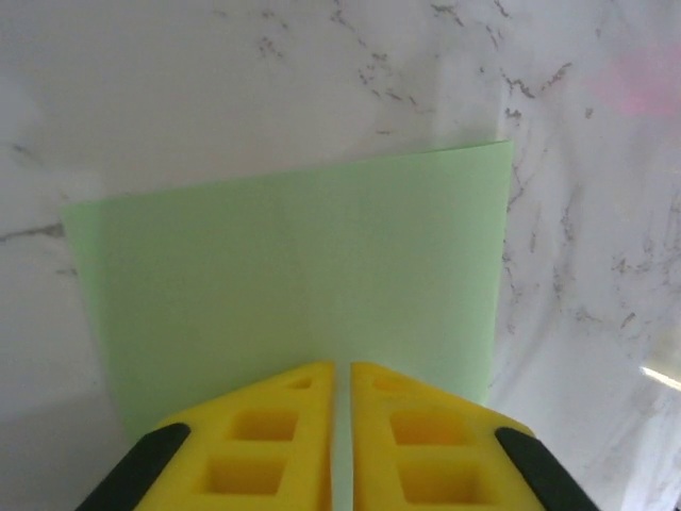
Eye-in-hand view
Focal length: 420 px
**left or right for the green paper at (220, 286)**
left

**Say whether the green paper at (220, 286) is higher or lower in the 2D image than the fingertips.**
higher

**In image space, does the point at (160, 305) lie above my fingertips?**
yes

